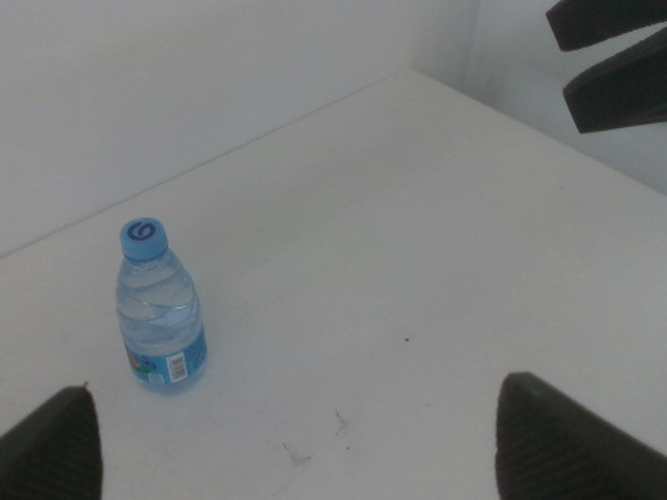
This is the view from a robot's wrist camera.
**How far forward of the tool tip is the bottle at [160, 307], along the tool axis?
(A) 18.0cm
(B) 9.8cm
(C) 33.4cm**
C

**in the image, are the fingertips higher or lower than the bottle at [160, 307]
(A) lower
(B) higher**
A

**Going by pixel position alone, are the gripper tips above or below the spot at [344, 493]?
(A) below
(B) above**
B

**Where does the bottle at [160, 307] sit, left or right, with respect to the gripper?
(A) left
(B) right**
A

